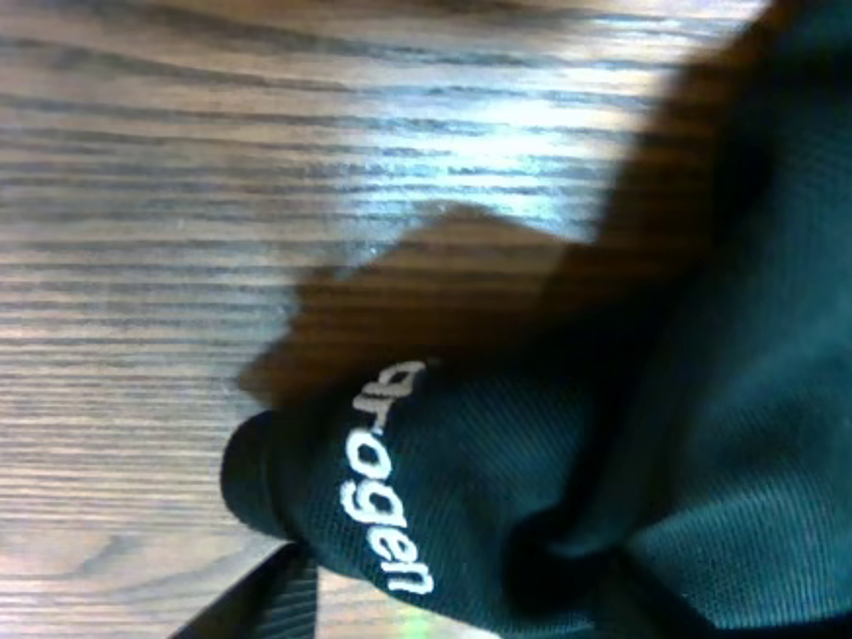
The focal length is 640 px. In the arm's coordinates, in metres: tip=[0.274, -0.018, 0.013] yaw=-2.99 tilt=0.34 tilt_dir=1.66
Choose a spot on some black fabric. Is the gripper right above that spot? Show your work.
Black fabric: at (786, 436)
Going straight down, the gripper lands at: (455, 578)
Offset right in the image: about 0.042 m
Offset up in the image: about 0.028 m
Image right, in the arm's axes = (cos(yaw), sin(yaw)) = (cos(-2.99), sin(-2.99)) = (-0.989, -0.151)
Image up, in the arm's axes = (-sin(yaw), cos(yaw)) = (0.151, -0.989)
Move = offset right * image right + offset up * image up = 0.042 * (-0.989, -0.151) + 0.028 * (0.151, -0.989) = (-0.037, -0.034) m
Target = tip + move = (0.274, -0.018) + (-0.037, -0.034) = (0.237, -0.052) m
Length of the move = sqrt((-0.037)^2 + (-0.034)^2) = 0.050 m
Lined up (within 0.02 m)? 0.050 >= 0.02, so no
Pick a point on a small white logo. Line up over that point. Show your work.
Small white logo: at (370, 499)
Going straight down, the gripper lands at: (455, 578)
Offset right in the image: about -0.012 m
Offset up in the image: about 0.016 m
Image right, in the arm's axes = (cos(yaw), sin(yaw)) = (cos(-2.99), sin(-2.99)) = (-0.989, -0.151)
Image up, in the arm's axes = (-sin(yaw), cos(yaw)) = (0.151, -0.989)
Move = offset right * image right + offset up * image up = -0.012 * (-0.989, -0.151) + 0.016 * (0.151, -0.989) = (0.014, -0.014) m
Target = tip + move = (0.274, -0.018) + (0.014, -0.014) = (0.288, -0.032) m
Length of the move = sqrt(0.014^2 + (-0.014)^2) = 0.01980 m
Lined up to begin with (within 0.02 m)? 0.01980 < 0.02, so yes
